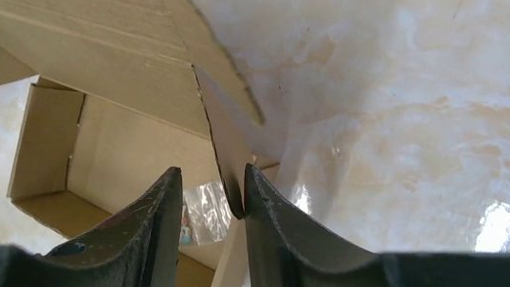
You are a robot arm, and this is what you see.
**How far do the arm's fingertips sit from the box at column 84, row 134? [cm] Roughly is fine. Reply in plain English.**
Close to 21 centimeters.

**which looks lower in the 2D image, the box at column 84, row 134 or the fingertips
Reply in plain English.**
In the 2D image, the fingertips appear lower than the box at column 84, row 134.

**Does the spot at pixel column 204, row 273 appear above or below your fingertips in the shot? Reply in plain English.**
In the shot, the spot at pixel column 204, row 273 is below the fingertips.

